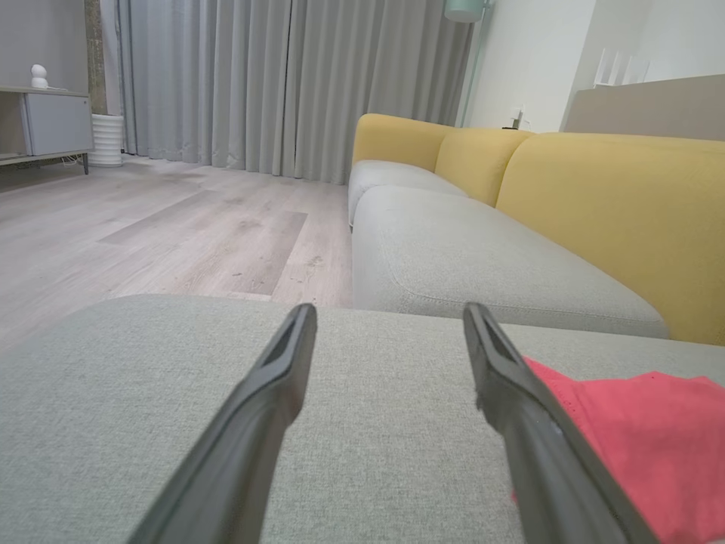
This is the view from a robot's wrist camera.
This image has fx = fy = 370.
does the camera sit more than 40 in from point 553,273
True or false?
false
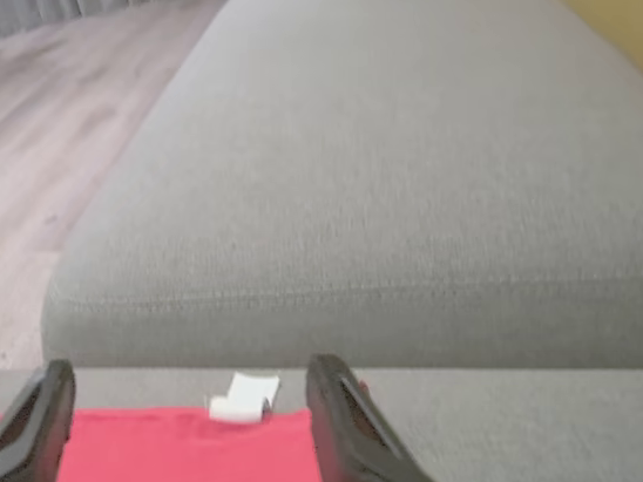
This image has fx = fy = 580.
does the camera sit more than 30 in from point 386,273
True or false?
false
